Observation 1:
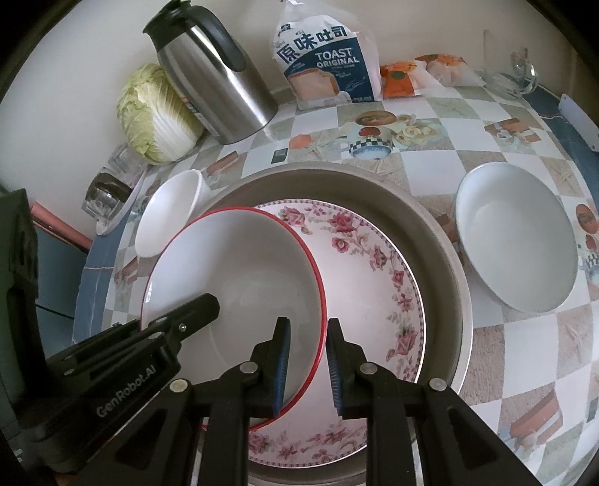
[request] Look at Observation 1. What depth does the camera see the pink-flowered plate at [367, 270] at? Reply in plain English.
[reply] 0.144 m from the camera.
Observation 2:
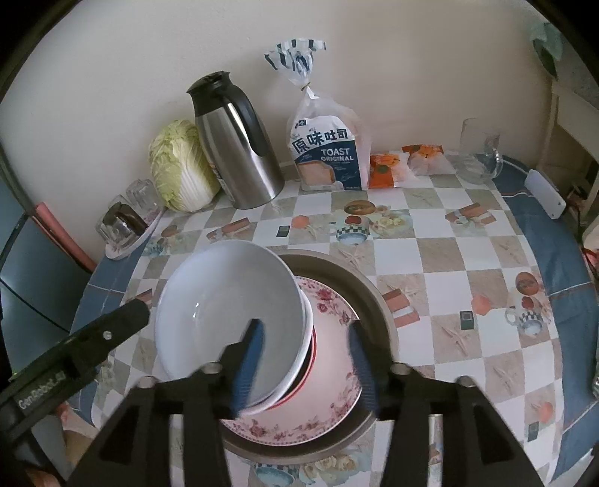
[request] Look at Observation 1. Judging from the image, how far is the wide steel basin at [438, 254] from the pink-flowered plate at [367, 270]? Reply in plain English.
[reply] That's roughly 0.047 m.
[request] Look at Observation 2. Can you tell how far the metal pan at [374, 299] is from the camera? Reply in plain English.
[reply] Its depth is about 0.223 m.
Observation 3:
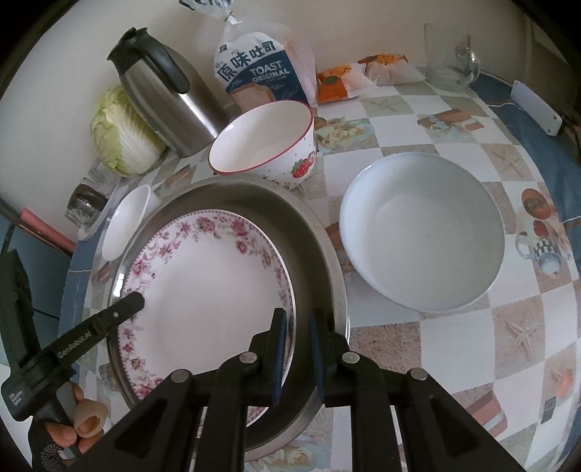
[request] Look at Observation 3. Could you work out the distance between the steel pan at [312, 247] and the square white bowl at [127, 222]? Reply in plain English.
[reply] Just about 0.305 m.
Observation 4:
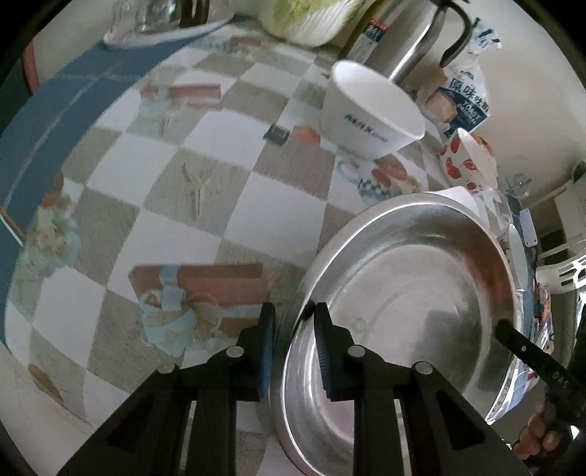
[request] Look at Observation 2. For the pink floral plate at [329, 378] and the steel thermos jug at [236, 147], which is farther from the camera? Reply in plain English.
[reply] The steel thermos jug, it's more distant.
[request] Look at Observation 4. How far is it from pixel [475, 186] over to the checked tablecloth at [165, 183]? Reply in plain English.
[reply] My estimate is 0.372 m.
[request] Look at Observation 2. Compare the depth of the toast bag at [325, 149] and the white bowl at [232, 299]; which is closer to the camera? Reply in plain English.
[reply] That's the white bowl.
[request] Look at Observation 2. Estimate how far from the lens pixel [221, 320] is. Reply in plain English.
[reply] I'd say 0.163 m.
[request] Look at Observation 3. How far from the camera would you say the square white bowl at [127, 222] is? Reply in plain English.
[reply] Its depth is about 0.272 m.
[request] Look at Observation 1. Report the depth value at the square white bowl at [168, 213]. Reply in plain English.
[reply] Approximately 0.267 m.
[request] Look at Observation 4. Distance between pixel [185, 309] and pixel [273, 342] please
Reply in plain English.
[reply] Estimated: 0.063 m.
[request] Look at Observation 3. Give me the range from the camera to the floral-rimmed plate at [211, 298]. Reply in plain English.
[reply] I'd say 0.173 m.
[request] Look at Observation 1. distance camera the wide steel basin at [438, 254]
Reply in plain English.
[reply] Roughly 0.118 m from the viewpoint.
